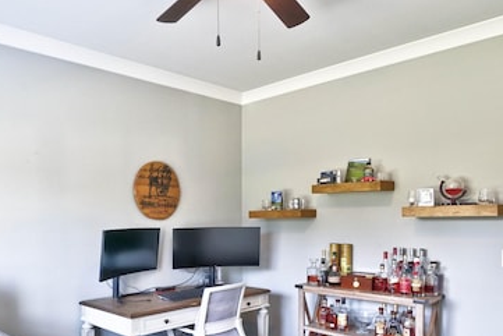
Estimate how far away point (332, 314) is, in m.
3.52
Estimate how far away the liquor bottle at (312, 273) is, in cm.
370.2
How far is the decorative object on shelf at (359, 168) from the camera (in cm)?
349.8
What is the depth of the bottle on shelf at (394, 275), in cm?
322.3
